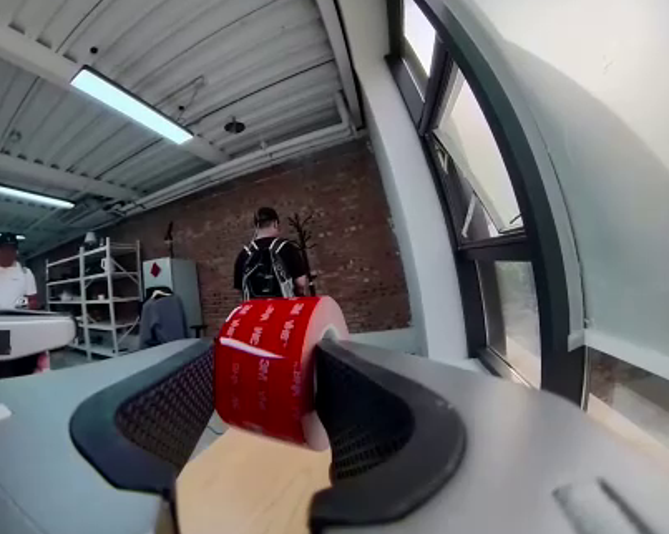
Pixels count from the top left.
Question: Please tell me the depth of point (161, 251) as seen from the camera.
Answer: around 11.0 feet

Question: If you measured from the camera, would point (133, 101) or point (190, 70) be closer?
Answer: point (133, 101)

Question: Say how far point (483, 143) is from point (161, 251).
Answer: around 13.6 feet

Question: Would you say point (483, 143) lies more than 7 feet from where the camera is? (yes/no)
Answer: no

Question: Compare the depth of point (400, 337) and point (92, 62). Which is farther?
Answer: point (400, 337)

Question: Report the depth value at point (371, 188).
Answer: around 9.2 feet

